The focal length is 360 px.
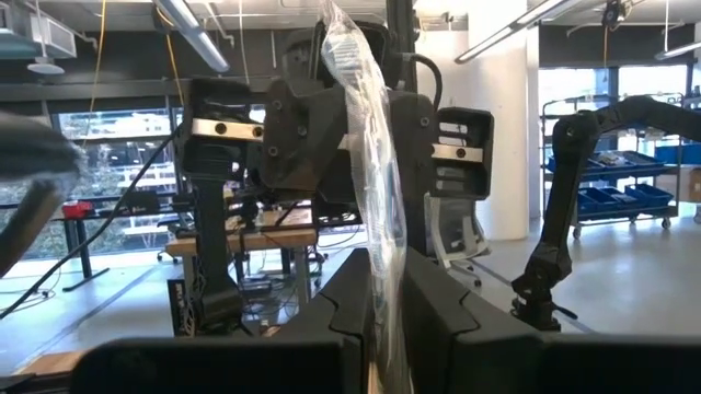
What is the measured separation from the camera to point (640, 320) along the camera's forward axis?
7.758ft

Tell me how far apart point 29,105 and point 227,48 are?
2.387 m

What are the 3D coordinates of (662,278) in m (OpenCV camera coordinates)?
(2.645, 0.670, 2.995)

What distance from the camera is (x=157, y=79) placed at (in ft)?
13.927

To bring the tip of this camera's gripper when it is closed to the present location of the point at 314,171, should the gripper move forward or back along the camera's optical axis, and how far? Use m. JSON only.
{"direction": "forward", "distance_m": 0.076}

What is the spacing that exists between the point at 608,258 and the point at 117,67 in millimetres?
5851

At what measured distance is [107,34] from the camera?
414.4 cm

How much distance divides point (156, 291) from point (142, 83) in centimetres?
250.3

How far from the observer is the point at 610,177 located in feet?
15.142

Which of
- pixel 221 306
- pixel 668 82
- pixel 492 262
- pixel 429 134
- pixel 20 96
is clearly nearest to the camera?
pixel 429 134

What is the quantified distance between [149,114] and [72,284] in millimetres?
2086

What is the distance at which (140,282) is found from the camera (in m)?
3.728

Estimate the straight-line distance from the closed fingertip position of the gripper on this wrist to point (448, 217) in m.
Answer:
2.397

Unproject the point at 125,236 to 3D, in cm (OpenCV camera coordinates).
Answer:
(-269.6, 43.5, 416.9)

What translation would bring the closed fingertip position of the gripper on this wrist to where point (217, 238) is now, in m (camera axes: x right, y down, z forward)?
(-0.227, 0.042, 0.458)

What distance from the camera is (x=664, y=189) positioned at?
178.22 inches

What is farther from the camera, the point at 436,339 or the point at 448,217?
the point at 448,217

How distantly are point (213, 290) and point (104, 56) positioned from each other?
486.0 centimetres

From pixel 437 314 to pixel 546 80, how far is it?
5.565m

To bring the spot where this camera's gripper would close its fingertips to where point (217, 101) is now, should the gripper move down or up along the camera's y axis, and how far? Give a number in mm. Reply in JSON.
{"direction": "up", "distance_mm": 76}

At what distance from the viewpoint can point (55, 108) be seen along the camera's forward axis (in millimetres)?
4148

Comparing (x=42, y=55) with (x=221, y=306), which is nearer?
(x=221, y=306)

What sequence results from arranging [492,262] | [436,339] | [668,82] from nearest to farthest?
[436,339] < [492,262] < [668,82]

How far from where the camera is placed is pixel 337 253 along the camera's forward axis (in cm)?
394.9

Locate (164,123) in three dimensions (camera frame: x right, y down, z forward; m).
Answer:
(-2.287, -0.940, 4.288)

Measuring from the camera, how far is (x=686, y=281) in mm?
2915
